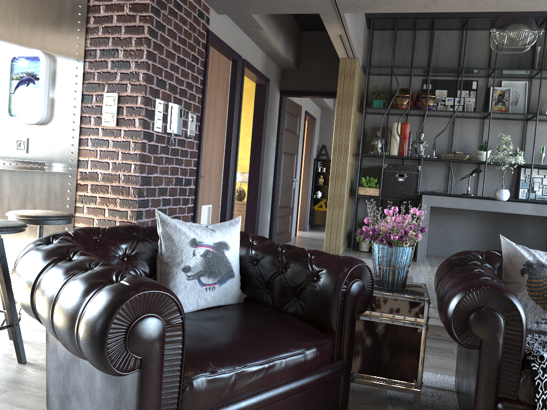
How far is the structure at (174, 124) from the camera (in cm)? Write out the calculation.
Edge pixels: (175, 103), (172, 145)
Physical span ≈ 36.8 cm
Span in the image = √((175 - 172)² + (145 - 103)²) = 42 px
Focal length ≈ 470 px
Distance = focal length · physical span / span in the image = 470 · 36.8 / 42 = 411.8 cm
